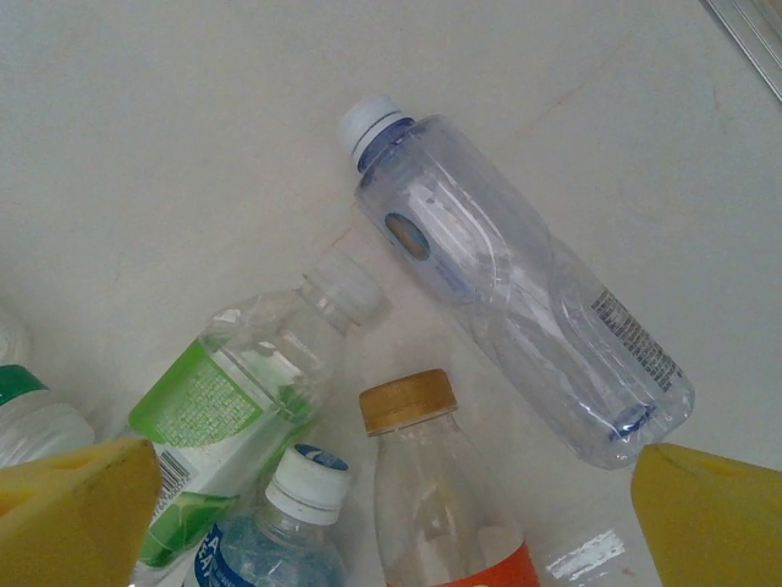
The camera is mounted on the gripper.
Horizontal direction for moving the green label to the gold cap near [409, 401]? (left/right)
Right.
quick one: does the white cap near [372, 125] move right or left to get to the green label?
Left.
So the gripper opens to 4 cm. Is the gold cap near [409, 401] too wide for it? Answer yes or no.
No.
